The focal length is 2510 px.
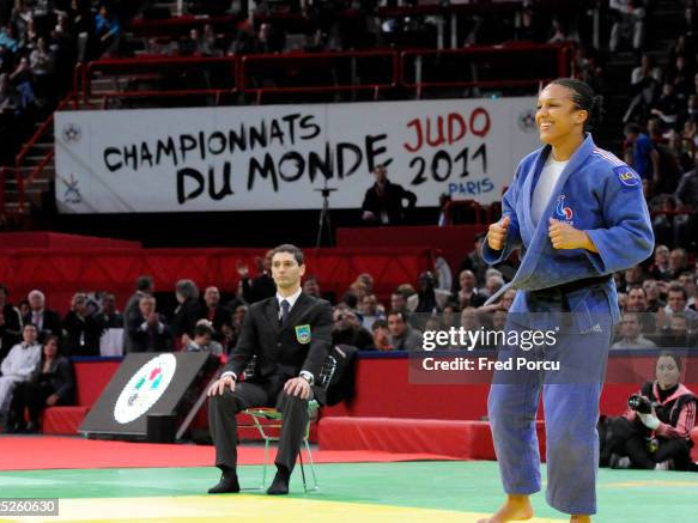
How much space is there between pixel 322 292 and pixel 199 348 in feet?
22.4

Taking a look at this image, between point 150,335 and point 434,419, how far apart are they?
18.6 feet

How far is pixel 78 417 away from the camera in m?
29.7

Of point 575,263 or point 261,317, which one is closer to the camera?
point 575,263

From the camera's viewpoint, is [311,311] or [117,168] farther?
[117,168]

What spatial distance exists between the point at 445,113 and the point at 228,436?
2314cm

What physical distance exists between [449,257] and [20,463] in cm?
1499

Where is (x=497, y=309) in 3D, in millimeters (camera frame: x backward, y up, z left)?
(-19484, -371, -1151)

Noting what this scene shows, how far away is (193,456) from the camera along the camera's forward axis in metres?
22.4

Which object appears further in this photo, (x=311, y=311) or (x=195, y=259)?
(x=195, y=259)

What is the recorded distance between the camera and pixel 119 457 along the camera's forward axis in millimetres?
22199

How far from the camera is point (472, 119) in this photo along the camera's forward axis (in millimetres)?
38391

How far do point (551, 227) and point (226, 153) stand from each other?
30.5 meters

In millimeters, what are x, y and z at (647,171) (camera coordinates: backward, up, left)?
(-33291, 1190, -3950)

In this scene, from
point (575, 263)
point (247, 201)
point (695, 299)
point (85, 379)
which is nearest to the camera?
point (575, 263)

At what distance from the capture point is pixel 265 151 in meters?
39.9

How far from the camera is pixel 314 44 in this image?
138 ft

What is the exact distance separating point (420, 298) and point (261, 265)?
322cm

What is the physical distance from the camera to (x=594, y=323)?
398 inches

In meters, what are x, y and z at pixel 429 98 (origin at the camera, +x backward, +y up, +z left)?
(-41.14, 2.67, -1.31)

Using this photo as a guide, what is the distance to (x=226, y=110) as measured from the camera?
132 ft

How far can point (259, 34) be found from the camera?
142 ft

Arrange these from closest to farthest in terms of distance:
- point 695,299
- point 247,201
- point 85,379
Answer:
point 695,299
point 85,379
point 247,201
